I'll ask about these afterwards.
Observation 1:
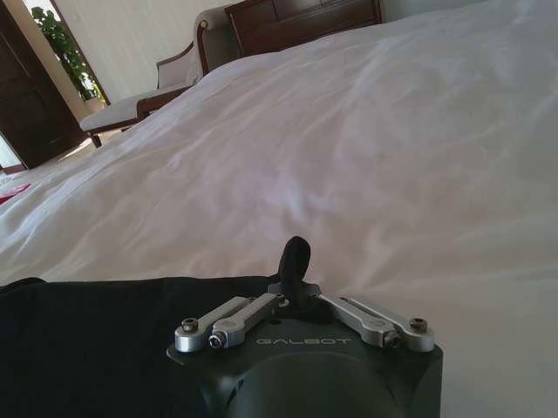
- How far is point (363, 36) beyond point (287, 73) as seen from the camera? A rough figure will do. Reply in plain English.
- How much farther point (363, 36) is than point (287, 73) from the camera: 177mm.
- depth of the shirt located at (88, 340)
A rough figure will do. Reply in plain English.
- Looking through the camera, the shirt located at (88, 340) is about 247mm away.
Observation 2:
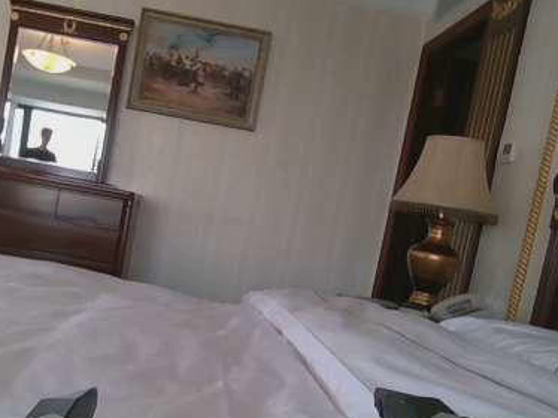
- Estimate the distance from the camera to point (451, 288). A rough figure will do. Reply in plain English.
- Point (451, 288) has a depth from the camera of 2656mm.
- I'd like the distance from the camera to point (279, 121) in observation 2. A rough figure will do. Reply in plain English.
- Relative to the camera, point (279, 121) in observation 2 sits at a depth of 3726mm.
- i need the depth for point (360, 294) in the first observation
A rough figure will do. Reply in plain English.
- Point (360, 294) in the first observation has a depth from the camera of 212mm.
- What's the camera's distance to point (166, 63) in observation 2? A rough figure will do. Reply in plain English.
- The camera is separated from point (166, 63) in observation 2 by 3604mm.
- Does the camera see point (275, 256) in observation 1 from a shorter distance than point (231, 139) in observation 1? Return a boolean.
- True
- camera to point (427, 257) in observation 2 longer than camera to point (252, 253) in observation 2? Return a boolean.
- False
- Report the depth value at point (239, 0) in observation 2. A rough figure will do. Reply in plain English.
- The camera sees point (239, 0) in observation 2 at a depth of 3691mm.
